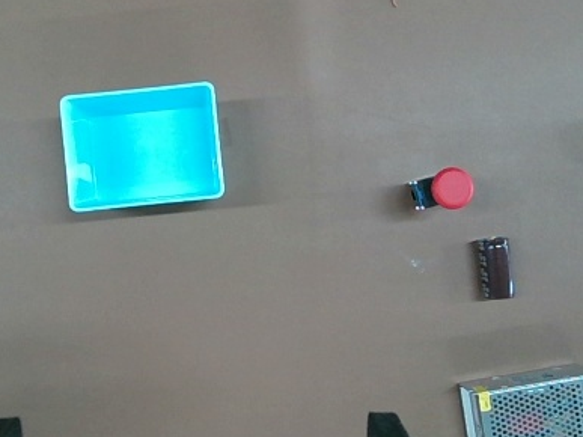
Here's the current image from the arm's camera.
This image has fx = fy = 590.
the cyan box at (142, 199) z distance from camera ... 582mm.
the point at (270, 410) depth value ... 611mm.
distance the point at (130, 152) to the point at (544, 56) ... 448mm.
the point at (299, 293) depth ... 614mm.
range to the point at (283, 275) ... 612mm.
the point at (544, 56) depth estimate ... 639mm.
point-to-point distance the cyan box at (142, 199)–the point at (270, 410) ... 256mm.
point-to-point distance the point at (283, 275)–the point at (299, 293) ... 25mm.
